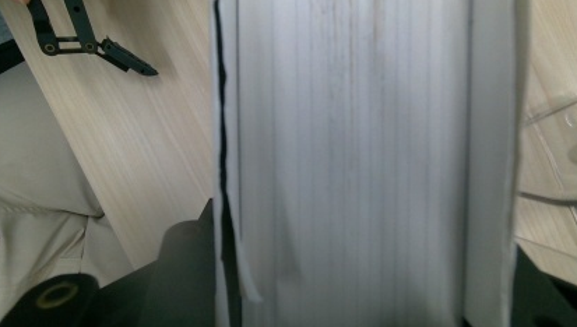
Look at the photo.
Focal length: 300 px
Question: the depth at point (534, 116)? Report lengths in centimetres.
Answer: 24.6 cm

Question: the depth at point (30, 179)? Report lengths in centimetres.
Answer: 32.7 cm

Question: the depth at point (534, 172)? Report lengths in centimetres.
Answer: 24.8 cm

